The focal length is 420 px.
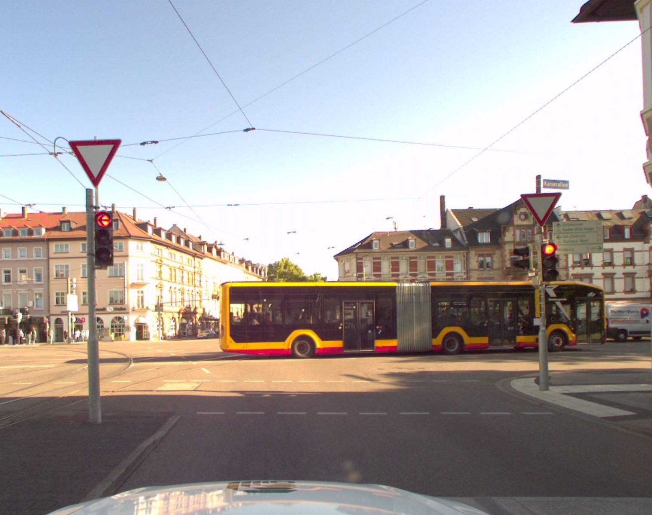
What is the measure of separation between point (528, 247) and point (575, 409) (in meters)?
3.58

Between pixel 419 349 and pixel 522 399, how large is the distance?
10.1m

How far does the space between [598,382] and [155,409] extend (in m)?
9.55

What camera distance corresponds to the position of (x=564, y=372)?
40.3ft

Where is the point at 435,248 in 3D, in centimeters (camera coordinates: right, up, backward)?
(1434, 89, -6138)

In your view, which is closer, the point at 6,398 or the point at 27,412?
the point at 27,412

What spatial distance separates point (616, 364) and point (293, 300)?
11.0 m

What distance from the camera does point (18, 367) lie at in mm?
13285

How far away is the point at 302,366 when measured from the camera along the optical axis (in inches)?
555

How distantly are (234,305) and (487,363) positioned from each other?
9.49 metres

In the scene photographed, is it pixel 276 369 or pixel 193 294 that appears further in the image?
pixel 193 294

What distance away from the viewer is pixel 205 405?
708cm

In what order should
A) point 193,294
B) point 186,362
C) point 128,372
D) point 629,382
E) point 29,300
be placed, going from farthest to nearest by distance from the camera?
point 193,294 → point 29,300 → point 186,362 → point 128,372 → point 629,382

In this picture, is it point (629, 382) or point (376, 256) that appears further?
point (376, 256)

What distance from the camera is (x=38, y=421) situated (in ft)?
17.6

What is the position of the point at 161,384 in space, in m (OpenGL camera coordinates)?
(-3.97, -2.99, -9.24)

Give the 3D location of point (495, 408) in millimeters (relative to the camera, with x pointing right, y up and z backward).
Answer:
(2922, -2649, -7648)

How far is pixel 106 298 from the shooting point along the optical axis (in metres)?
53.5

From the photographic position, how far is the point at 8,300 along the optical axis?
5158cm

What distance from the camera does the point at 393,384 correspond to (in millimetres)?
10188

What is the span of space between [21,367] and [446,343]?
57.0ft

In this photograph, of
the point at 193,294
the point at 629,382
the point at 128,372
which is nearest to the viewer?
the point at 629,382

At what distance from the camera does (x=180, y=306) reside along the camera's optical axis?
213ft
